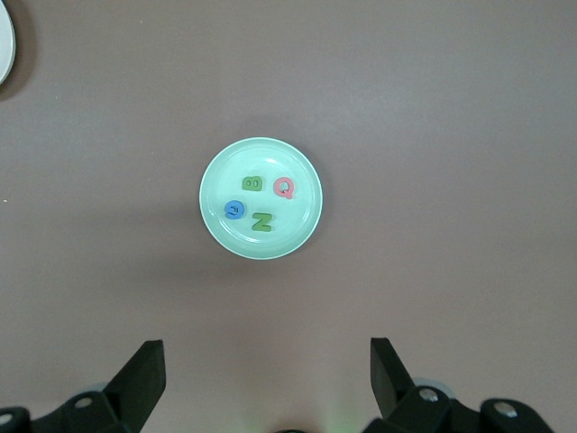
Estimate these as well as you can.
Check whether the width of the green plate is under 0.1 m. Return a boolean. False
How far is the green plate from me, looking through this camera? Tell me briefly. Looks like 0.581 m.
